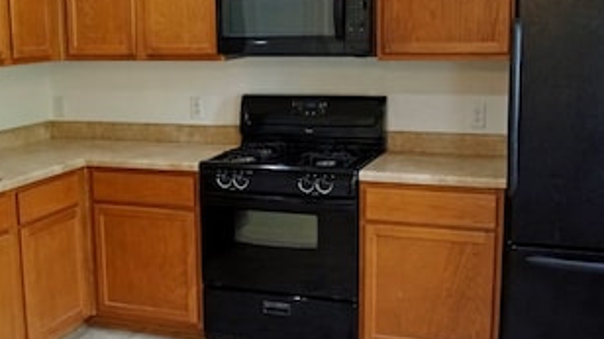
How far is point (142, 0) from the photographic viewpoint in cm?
381

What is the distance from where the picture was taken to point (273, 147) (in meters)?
3.88

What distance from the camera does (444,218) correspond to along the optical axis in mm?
3303

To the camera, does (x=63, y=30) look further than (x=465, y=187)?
Yes

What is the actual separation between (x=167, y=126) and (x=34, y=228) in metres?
1.05

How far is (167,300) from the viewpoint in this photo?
12.3 ft

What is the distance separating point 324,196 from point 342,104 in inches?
25.2

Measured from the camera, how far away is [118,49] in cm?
391

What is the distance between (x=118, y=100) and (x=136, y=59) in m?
0.46

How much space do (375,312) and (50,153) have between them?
69.9 inches

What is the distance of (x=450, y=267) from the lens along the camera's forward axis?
3.34 m

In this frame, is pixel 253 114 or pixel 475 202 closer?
pixel 475 202

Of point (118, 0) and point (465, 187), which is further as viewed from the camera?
point (118, 0)

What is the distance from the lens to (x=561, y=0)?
2.88 metres

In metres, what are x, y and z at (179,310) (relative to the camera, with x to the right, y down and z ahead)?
(-0.59, 0.68, 3.74)

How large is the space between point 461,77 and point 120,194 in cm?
170

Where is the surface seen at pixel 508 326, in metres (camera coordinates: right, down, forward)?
(0.80, 0.61, 3.15)

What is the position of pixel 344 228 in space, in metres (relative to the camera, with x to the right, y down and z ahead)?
(0.18, 0.25, 3.41)

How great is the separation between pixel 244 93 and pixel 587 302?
1.93 m

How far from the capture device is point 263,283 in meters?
3.59

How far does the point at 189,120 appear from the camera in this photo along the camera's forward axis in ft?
13.7
